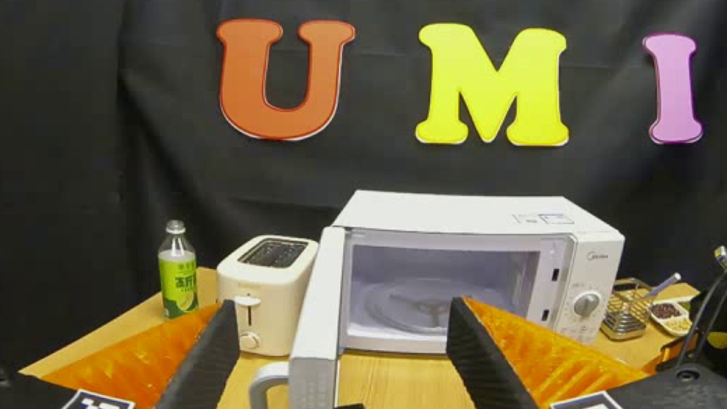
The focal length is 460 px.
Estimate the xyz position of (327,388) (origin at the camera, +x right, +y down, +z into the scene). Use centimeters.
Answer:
(-2.4, 14.7, 28.7)

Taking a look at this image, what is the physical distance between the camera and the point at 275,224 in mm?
981

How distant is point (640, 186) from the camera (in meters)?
0.922

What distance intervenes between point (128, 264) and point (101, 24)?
65.9 centimetres

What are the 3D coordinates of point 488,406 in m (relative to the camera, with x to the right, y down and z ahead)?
(0.034, 0.067, 0.113)

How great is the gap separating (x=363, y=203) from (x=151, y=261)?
620mm

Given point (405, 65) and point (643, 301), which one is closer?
point (643, 301)

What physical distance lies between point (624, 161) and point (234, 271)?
0.859m

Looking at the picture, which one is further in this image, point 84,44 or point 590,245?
point 84,44

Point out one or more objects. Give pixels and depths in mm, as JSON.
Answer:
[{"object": "door", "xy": [315, 360], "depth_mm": 282}, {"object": "green bottle", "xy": [178, 271], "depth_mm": 647}, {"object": "toaster", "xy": [264, 292], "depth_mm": 597}]

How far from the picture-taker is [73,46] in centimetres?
76.3

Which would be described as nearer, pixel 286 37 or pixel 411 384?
pixel 411 384

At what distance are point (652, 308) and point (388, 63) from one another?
80.7 centimetres

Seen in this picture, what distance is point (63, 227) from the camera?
0.834 m

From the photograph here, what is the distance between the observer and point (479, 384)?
0.124 meters

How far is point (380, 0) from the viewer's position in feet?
2.911

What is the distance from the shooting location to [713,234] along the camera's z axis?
3.064ft

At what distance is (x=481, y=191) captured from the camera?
95.0 cm
